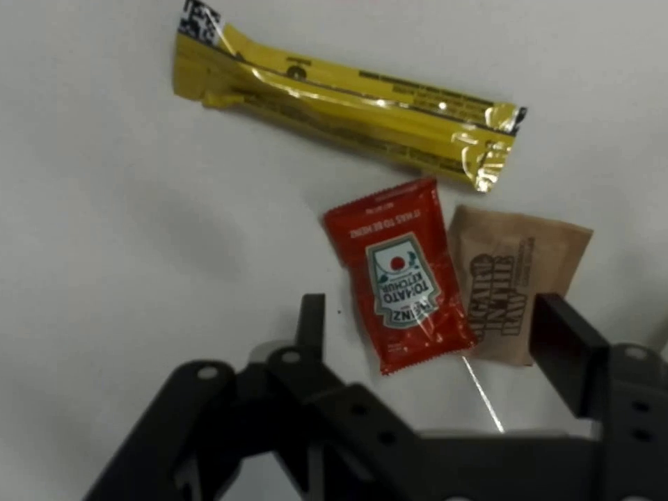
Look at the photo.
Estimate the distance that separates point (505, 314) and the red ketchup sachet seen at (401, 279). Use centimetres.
4.8
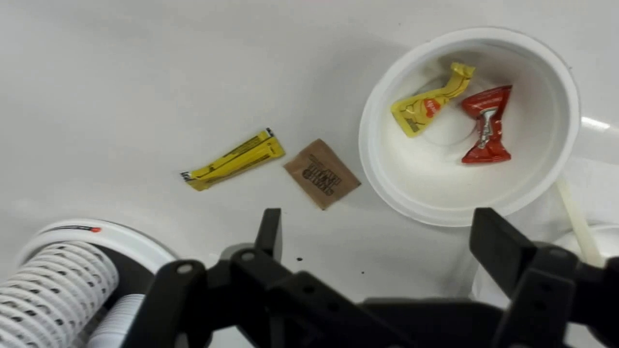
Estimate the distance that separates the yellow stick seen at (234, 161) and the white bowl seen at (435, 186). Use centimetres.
18.9
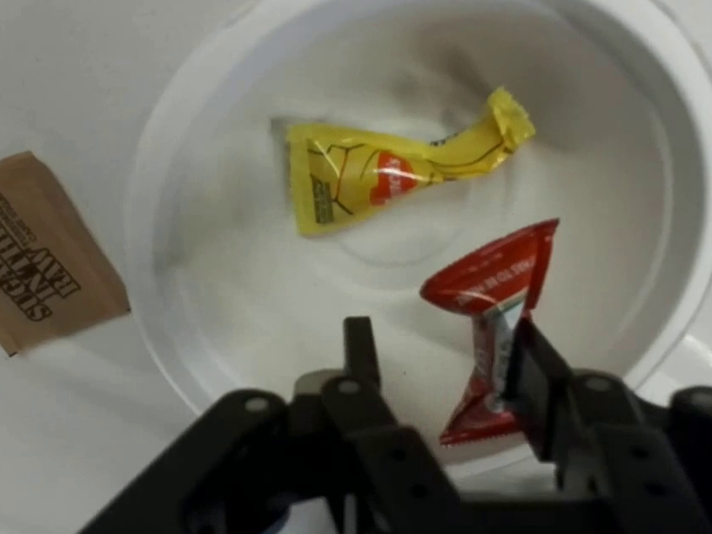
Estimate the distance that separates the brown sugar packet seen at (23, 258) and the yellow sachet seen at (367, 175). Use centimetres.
11.6
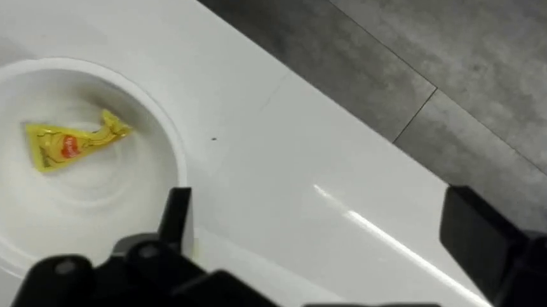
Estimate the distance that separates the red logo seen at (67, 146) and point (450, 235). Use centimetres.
25.8
